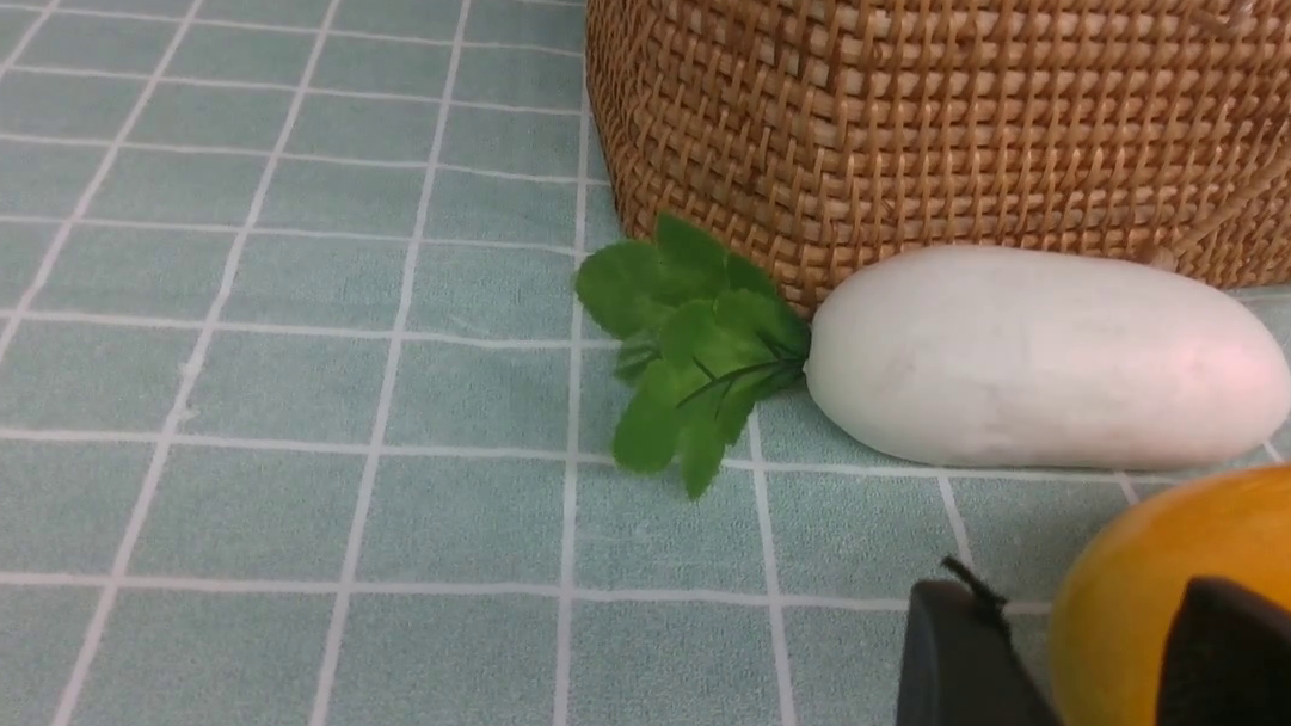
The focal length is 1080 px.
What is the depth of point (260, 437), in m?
0.258
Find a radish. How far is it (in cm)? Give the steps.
Position in the image: (1045, 362)
Opposite edges: (619, 358), (1259, 322)
Apparent size = √((1259 - 619)² + (358 - 322)²) = 641 px
True size ≈ 16.0 cm
Depth = focal length · true size / apparent size = 1080 · 16.0 / 641 = 27.0 cm
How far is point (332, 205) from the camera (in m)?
0.324
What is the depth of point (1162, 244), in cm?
31.9
